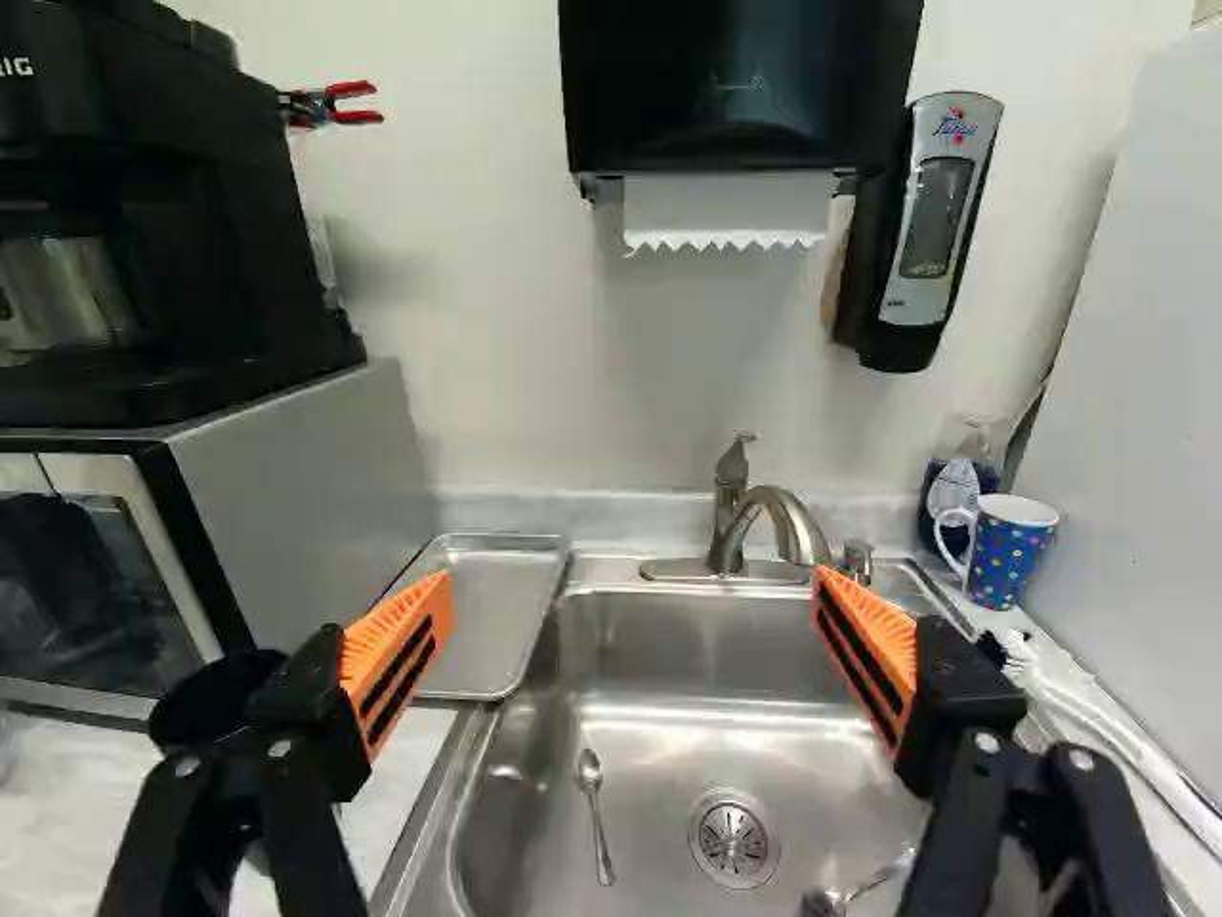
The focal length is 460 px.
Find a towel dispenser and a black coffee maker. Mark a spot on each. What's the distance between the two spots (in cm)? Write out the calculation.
Towel dispenser: pixel (676, 85), depth ≈ 37.5 cm
Black coffee maker: pixel (163, 300), depth ≈ 42.5 cm
Difference in the image plane ≈ 51.1 cm
Depth difference = 42.5 - 37.5 = 5.0 cm
Total distance = sqrt(difference in the image plane^2 + depth difference^2) = sqrt(51.1^2 + 5.0^2) = 51.3 cm
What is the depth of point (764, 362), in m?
0.683
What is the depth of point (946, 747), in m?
0.107
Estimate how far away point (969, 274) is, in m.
0.610
